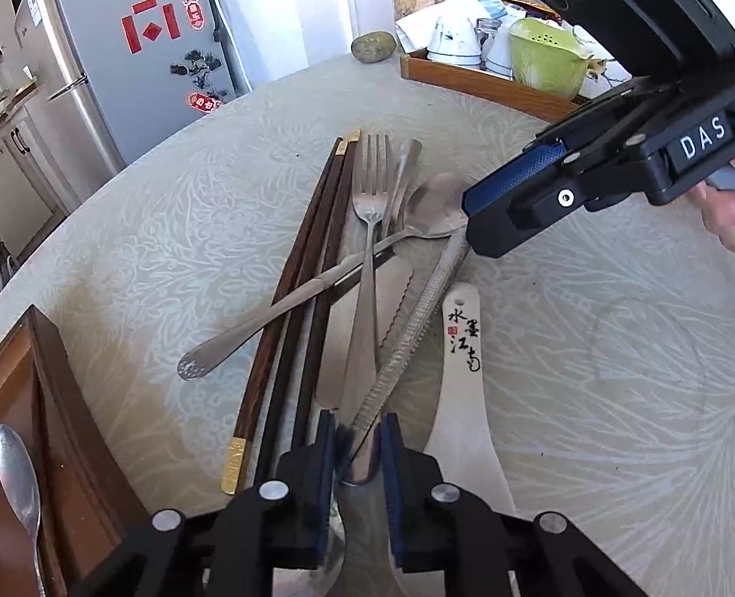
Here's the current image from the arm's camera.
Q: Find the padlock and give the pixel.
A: This photo doesn't show any padlock.
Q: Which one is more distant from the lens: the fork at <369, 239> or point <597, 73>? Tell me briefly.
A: That would be point <597, 73>.
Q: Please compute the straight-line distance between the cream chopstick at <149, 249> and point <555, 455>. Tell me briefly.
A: I don't see the cream chopstick anywhere in the frame.
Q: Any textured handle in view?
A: Yes.
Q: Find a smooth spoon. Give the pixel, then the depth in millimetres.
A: <436, 204>, 183mm
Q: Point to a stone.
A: <373, 47>
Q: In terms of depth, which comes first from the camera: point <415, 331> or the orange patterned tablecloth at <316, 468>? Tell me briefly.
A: I can't see the orange patterned tablecloth here.
